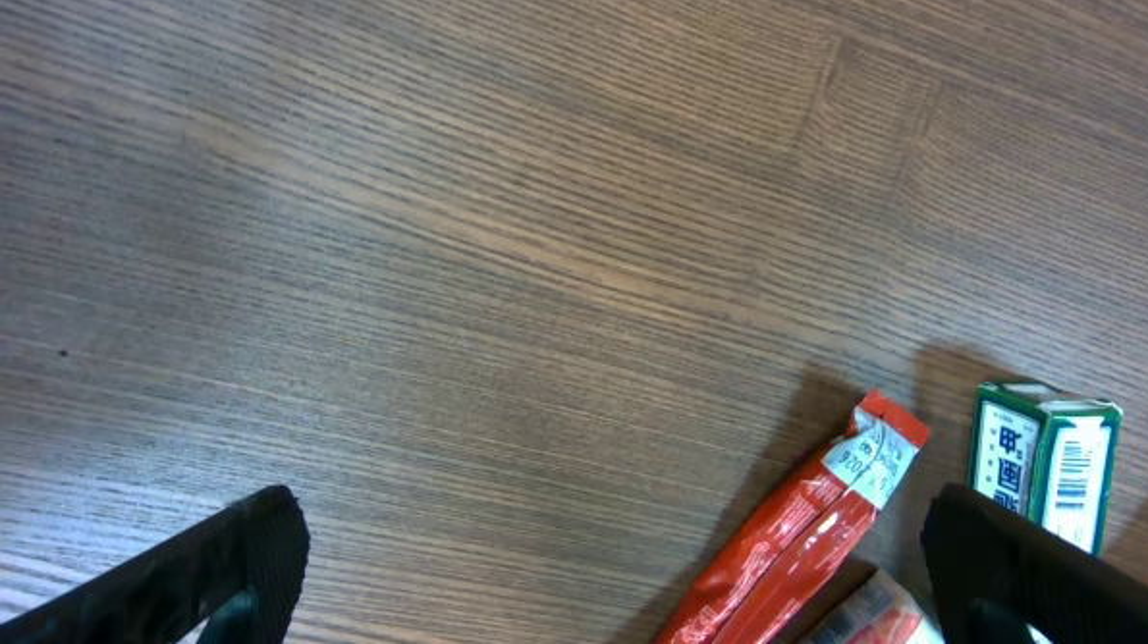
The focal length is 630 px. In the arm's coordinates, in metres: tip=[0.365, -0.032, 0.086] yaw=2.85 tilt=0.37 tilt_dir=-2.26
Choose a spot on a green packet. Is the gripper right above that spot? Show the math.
Green packet: at (1044, 429)
Going straight down, the gripper lands at: (569, 370)
Error right in the picture: about 0.139 m
Error up in the picture: about -0.016 m
Picture right, in the arm's axes = (cos(yaw), sin(yaw)) = (cos(2.85), sin(2.85)) = (-0.958, 0.287)
Picture up, in the arm's axes = (-sin(yaw), cos(yaw)) = (-0.287, -0.958)
Move = error right * picture right + error up * picture up = 0.139 * (-0.958, 0.287) + (-0.016) * (-0.287, -0.958) = (-0.129, 0.055) m
New position = tip + move = (0.365, -0.032) + (-0.129, 0.055) = (0.236, 0.023) m
Distance to move = sqrt((-0.129)^2 + 0.055^2) = 0.140 m
Lined up (within 0.02 m)? 0.140 >= 0.02, so no
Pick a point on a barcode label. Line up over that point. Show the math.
Barcode label: at (1083, 442)
Going straight down, the gripper lands at: (569, 370)
Error right in the picture: about 0.151 m
Error up in the picture: about -0.019 m
Picture right, in the arm's axes = (cos(yaw), sin(yaw)) = (cos(2.85), sin(2.85)) = (-0.958, 0.287)
Picture up, in the arm's axes = (-sin(yaw), cos(yaw)) = (-0.287, -0.958)
Move = error right * picture right + error up * picture up = 0.151 * (-0.958, 0.287) + (-0.019) * (-0.287, -0.958) = (-0.139, 0.062) m
New position = tip + move = (0.365, -0.032) + (-0.139, 0.062) = (0.226, 0.030) m
Distance to move = sqrt((-0.139)^2 + 0.062^2) = 0.152 m
Lined up to begin with (within 0.02 m)? 0.152 >= 0.02, so no
